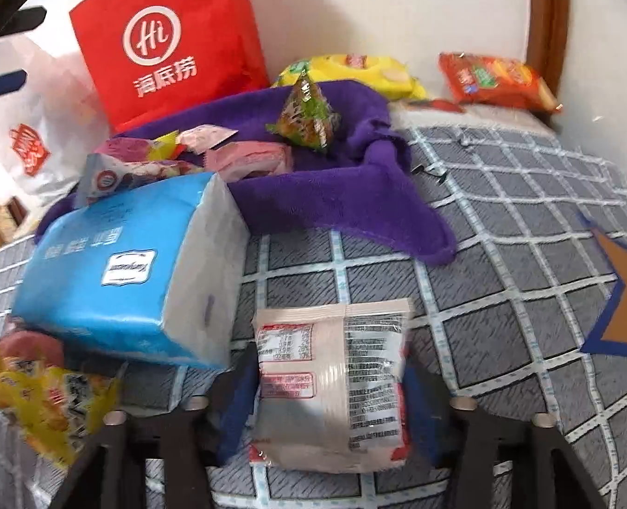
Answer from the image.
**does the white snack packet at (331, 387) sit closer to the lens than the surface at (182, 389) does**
Yes.

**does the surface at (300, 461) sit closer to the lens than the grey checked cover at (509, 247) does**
Yes.

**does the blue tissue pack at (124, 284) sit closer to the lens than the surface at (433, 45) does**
Yes.

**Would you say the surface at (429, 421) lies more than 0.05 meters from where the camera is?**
Yes.

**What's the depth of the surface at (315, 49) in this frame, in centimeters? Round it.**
Approximately 35 centimeters.

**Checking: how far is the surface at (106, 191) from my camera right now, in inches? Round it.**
Approximately 5 inches.

